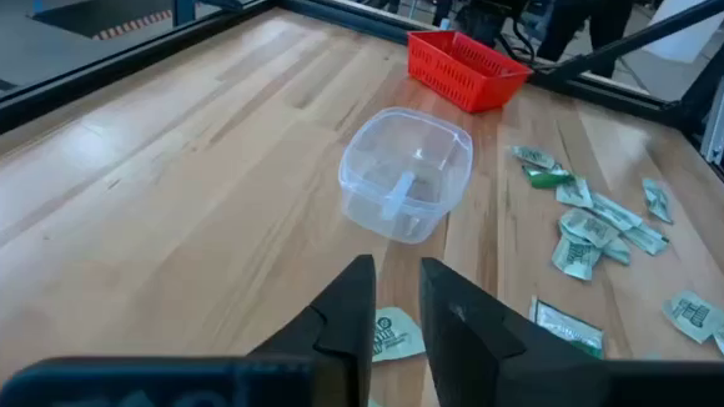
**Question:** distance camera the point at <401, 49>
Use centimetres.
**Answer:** 68.3 cm

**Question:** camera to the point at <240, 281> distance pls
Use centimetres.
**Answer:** 26.5 cm

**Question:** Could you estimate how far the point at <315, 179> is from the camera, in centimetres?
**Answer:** 36.4 cm

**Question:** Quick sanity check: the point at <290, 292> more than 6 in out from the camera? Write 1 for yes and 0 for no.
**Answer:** 1

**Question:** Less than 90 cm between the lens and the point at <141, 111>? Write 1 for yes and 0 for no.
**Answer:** 1

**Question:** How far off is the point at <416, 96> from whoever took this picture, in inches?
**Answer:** 21.4 in

